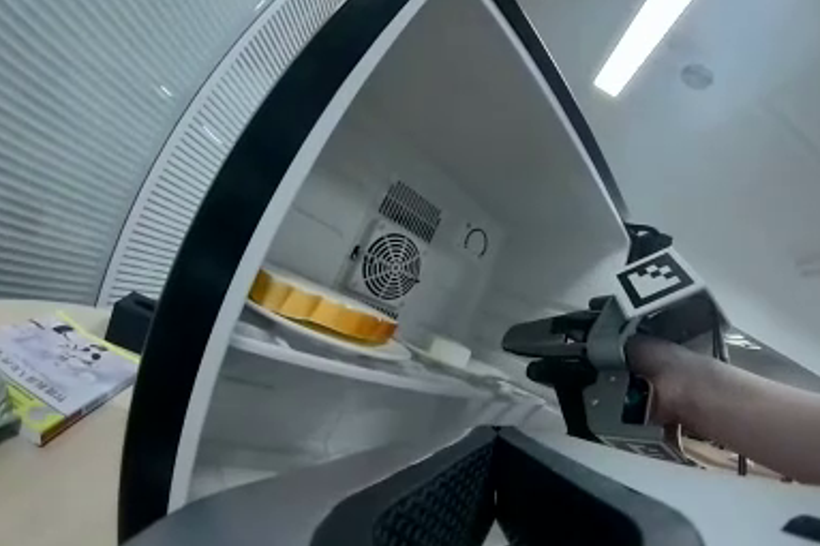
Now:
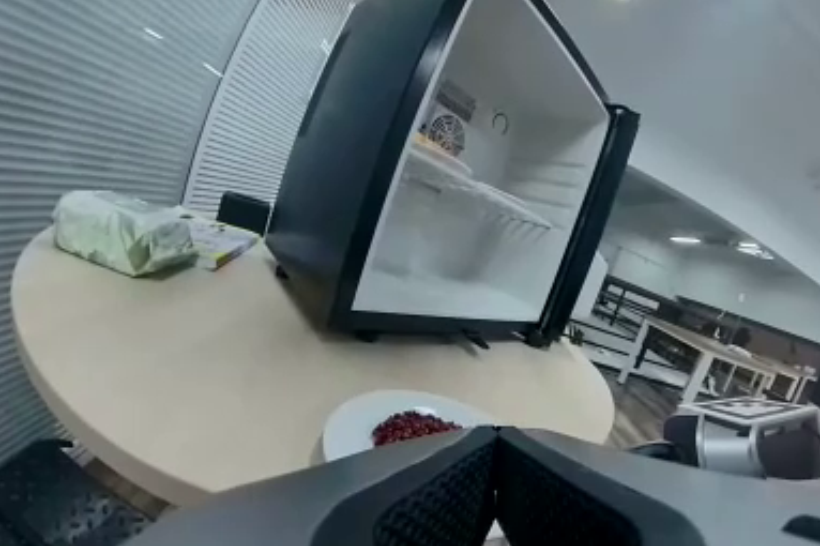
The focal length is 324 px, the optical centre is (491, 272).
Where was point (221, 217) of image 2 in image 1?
[109, 332]
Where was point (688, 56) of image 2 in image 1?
[674, 153]
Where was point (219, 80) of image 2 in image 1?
[161, 147]
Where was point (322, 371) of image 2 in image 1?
out of view
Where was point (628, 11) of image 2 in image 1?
[621, 111]
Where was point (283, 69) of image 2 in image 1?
hidden
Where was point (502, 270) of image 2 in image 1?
hidden
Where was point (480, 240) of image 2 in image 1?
[441, 404]
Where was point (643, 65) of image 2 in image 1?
[630, 163]
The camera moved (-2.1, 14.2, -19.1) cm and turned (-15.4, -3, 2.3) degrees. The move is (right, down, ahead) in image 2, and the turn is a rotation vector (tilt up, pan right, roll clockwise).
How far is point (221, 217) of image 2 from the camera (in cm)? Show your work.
Same point in image 1: (109, 332)
Lens distortion: too large to triangulate
Depth by eye ≈ 58.7 cm
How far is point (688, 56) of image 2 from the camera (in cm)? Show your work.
Same point in image 1: (674, 153)
Lens distortion: too large to triangulate
Depth by eye ≈ 254.6 cm
